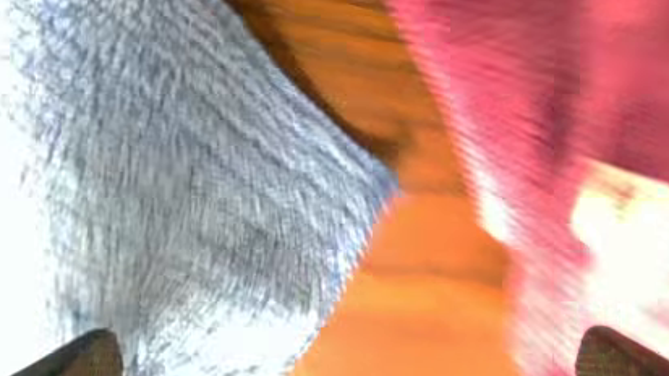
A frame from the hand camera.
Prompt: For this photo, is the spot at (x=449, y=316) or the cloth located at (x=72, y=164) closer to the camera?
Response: The cloth located at (x=72, y=164)

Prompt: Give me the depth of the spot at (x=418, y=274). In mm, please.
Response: 150 mm

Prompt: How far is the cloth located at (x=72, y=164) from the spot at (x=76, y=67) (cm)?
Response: 2.3 cm

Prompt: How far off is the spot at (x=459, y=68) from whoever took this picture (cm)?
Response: 12.2 cm

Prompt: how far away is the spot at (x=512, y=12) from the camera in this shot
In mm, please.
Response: 120 mm

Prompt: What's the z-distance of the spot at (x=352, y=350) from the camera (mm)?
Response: 158 mm

